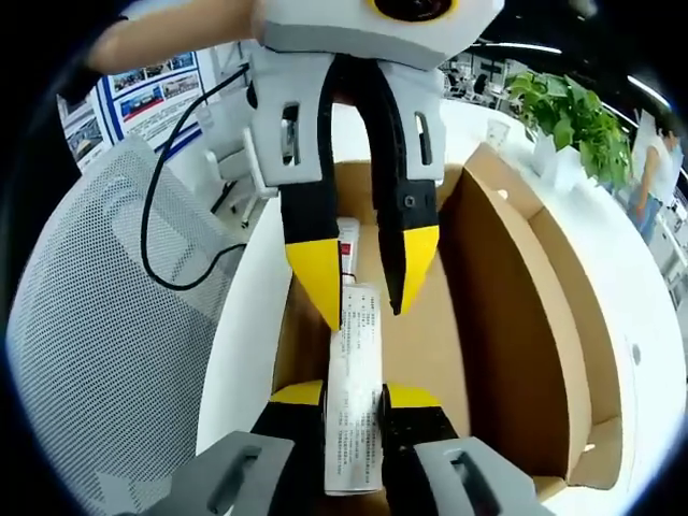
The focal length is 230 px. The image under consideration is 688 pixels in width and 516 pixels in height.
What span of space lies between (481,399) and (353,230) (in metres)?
0.206

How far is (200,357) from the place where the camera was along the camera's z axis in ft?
0.691

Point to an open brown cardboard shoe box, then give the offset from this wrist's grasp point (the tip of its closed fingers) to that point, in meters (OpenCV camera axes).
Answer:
(516,323), offset (0.106, -0.022, 0.004)

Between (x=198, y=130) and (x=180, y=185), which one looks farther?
(x=198, y=130)

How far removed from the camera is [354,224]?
9.67 inches

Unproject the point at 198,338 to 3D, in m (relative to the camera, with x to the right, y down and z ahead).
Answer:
(-0.182, 0.072, 0.215)

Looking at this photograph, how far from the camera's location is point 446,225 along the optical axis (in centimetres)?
25.9

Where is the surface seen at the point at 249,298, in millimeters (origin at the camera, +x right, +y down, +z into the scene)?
(-113, 24, 229)

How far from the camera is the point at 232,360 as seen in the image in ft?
0.611

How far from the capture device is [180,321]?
19.9 centimetres

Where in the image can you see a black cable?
(144, 228)

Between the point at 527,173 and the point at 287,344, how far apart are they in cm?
61.8

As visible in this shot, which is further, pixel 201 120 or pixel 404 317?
pixel 201 120

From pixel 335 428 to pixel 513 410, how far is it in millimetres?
126

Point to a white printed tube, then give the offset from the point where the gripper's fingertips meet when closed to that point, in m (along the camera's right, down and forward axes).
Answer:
(355, 409), offset (-0.011, 0.008, -0.032)

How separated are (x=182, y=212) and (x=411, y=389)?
0.935ft

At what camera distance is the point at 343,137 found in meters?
0.509

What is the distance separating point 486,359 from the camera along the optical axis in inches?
6.36

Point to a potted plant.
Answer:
(581, 129)

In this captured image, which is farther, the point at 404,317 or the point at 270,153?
the point at 404,317

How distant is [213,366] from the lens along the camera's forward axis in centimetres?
18.2
